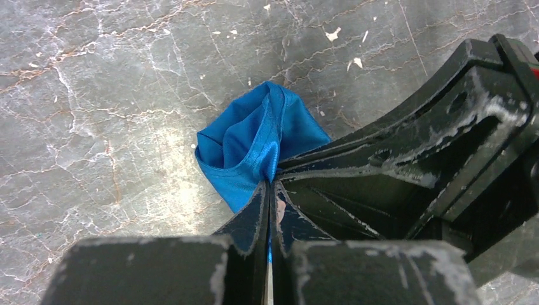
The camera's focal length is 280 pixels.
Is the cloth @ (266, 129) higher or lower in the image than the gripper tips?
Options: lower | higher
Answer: higher
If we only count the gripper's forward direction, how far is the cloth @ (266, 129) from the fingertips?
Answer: 0.017 meters
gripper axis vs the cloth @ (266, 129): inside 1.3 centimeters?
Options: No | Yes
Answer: No
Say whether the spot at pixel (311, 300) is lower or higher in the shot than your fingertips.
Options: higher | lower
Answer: lower
